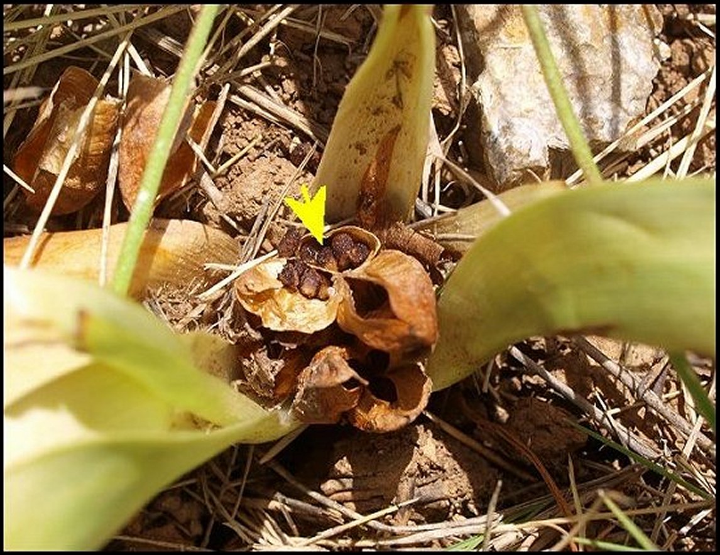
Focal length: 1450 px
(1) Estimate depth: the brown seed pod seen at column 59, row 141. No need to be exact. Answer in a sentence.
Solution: The z-distance from the camera to the brown seed pod seen at column 59, row 141 is 22 cm.
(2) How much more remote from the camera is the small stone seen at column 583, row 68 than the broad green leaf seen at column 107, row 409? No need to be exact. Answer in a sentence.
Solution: The small stone seen at column 583, row 68 is farther from the camera than the broad green leaf seen at column 107, row 409 by 6 cm.
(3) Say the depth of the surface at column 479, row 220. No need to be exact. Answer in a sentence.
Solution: The estimated depth of the surface at column 479, row 220 from the camera is 20 cm.
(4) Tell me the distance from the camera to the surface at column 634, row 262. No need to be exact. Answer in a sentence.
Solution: The depth of the surface at column 634, row 262 is 17 cm.
